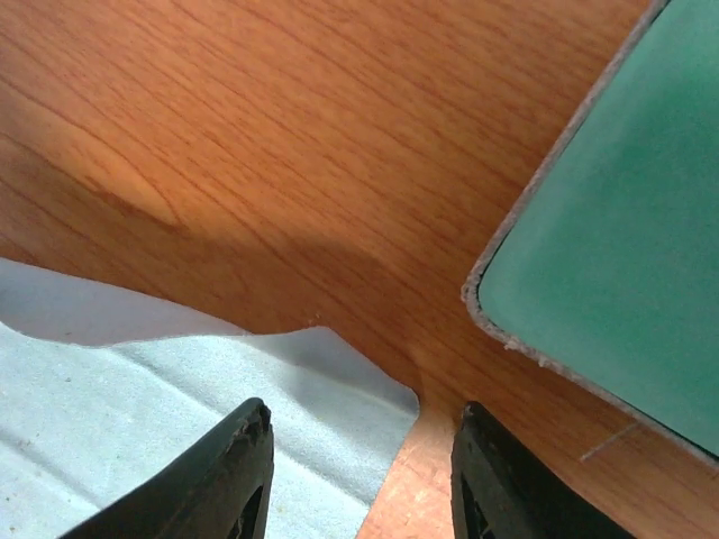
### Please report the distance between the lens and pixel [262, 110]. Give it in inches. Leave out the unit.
3.9

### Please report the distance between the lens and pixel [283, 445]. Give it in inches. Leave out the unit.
4.3

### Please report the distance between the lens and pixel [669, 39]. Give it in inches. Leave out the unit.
3.0

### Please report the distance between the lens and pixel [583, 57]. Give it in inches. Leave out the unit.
3.2

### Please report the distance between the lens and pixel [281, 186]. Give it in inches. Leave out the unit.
3.9

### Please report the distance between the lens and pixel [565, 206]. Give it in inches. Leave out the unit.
3.3

